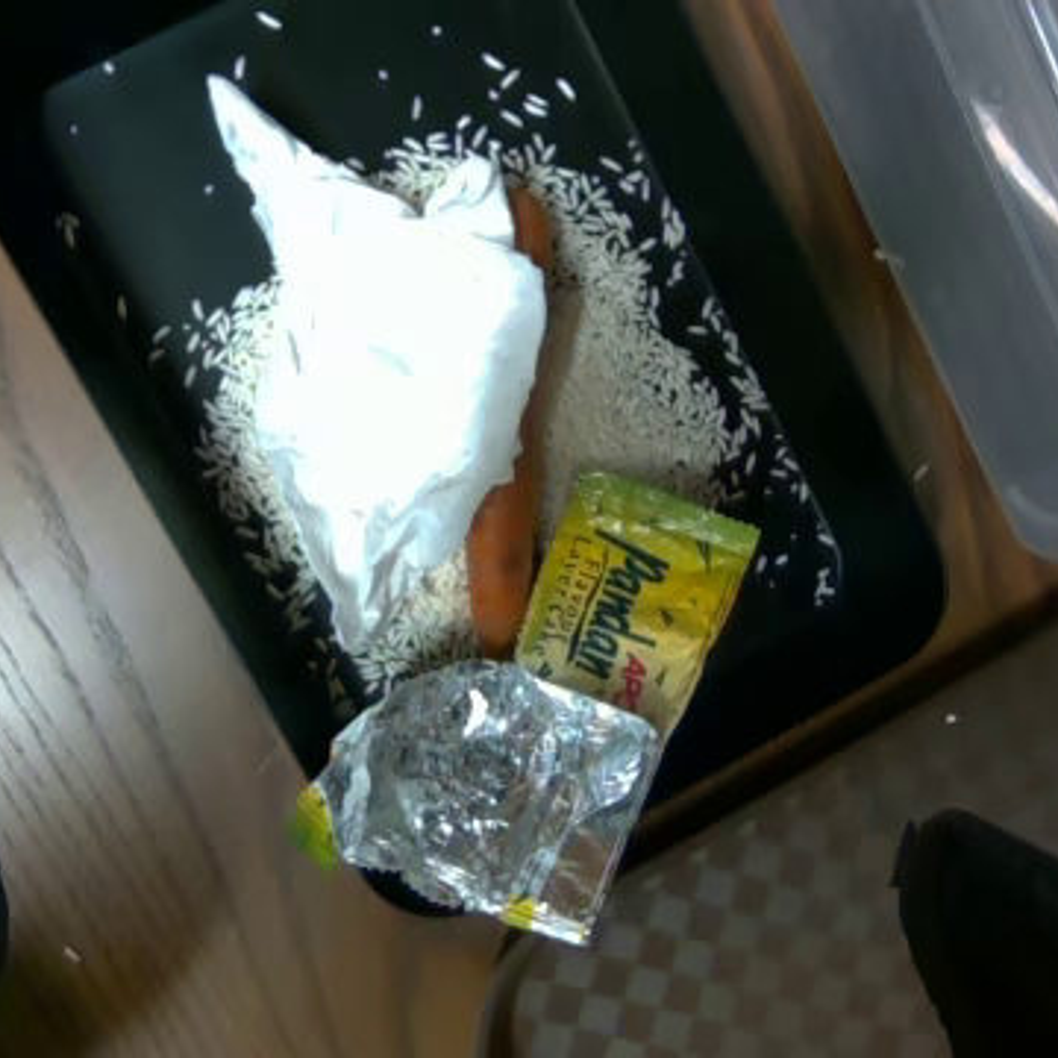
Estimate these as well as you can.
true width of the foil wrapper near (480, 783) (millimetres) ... 80
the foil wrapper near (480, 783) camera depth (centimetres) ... 25.8
